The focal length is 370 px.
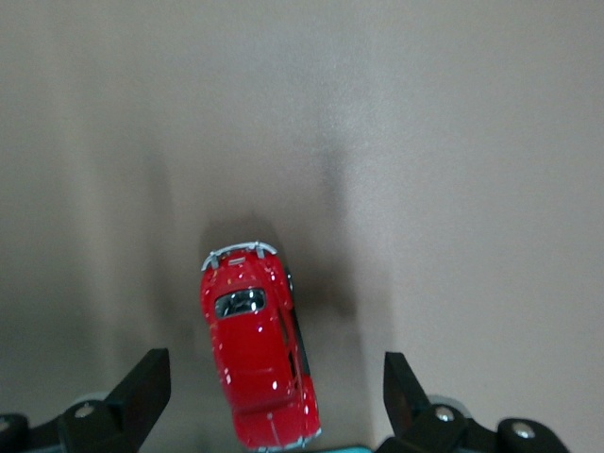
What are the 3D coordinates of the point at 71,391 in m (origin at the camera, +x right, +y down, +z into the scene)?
(-0.132, 0.093, 0.205)

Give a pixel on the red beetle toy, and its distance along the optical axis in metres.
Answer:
(257,350), 0.160 metres

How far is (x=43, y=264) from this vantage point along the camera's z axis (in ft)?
0.644

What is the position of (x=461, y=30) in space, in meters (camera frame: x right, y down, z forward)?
(0.082, -0.102, 0.188)

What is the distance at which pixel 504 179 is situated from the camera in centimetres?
19.7

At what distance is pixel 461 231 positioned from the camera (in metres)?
0.200

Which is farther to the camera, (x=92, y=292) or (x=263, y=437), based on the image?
(x=92, y=292)

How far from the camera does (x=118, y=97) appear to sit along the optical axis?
0.187 meters

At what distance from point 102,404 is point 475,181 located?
194 millimetres

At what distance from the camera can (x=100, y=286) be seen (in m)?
0.199

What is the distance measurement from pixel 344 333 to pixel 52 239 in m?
0.168

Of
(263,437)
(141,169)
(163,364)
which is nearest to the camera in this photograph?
(163,364)

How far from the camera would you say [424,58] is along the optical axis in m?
0.189

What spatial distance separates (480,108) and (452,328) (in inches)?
4.81

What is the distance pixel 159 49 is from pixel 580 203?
0.240 meters

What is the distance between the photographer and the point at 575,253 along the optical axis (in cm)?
20.3

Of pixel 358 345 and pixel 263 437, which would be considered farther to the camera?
pixel 358 345

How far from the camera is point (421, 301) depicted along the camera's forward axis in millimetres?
204

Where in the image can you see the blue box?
(332, 449)
